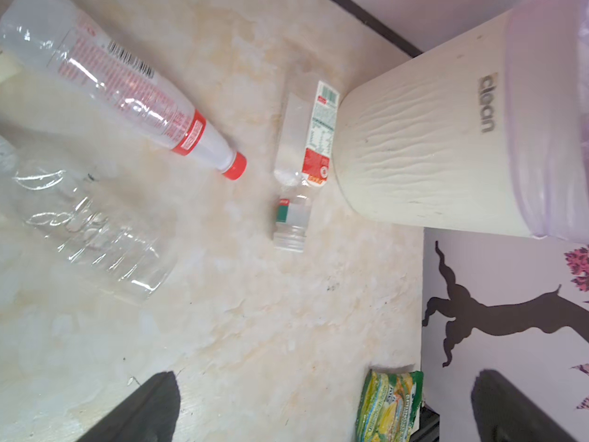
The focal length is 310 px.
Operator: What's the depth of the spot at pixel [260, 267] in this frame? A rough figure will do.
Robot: 0.40 metres
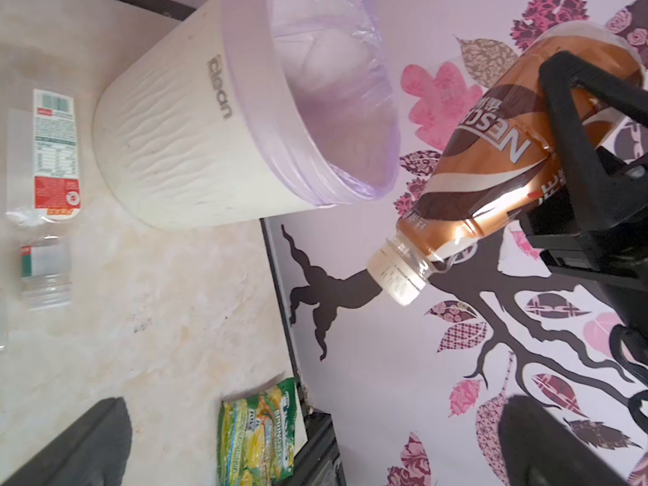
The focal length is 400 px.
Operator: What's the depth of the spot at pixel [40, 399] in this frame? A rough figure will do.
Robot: 0.40 metres
